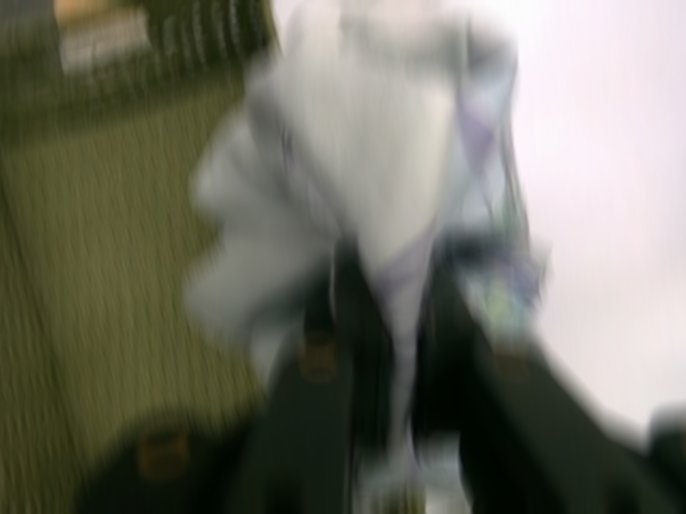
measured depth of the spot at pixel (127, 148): 39.6 cm
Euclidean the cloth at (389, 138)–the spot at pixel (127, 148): 37.3 cm
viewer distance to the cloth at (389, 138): 8.6 cm
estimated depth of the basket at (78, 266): 38.8 cm
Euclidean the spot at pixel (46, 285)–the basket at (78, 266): 3.1 cm
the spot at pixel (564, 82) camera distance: 43.0 cm
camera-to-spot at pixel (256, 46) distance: 38.7 cm
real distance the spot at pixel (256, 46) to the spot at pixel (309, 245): 31.1 cm
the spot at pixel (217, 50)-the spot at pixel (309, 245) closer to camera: the spot at pixel (309, 245)
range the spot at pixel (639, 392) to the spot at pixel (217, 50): 47.4 cm
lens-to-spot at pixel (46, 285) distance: 38.6 cm
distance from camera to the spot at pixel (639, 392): 42.0 cm
